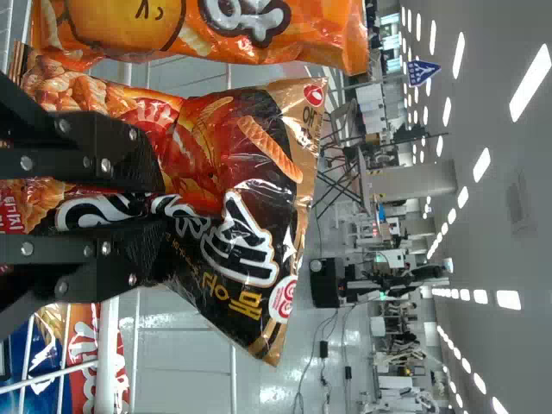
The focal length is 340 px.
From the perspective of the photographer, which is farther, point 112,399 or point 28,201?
point 112,399

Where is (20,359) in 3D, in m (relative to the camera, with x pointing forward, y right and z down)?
(0.201, -0.154, 0.092)

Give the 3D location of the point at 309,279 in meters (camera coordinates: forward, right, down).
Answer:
(4.034, 0.348, 0.890)

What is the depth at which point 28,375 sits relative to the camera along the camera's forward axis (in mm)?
202

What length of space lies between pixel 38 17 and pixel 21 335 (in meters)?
0.200

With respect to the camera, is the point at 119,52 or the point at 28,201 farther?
the point at 119,52

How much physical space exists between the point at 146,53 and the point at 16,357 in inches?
7.86

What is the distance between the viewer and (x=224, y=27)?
0.676 ft

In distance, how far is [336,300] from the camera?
396.8 centimetres

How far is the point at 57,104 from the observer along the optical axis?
183mm

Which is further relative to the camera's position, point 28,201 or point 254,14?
point 254,14

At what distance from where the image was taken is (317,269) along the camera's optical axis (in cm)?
404.7

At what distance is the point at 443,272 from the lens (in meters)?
3.697

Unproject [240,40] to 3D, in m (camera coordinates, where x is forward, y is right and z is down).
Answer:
(0.209, -0.024, -0.102)

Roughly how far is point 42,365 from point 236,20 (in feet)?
0.801

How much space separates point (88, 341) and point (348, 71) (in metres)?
0.256

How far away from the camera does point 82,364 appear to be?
22.8 cm

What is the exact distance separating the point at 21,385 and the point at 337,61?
0.271 metres

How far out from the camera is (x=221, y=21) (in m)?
0.205

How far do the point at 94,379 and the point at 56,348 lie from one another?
0.037 metres

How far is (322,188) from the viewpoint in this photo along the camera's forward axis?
15.148 ft
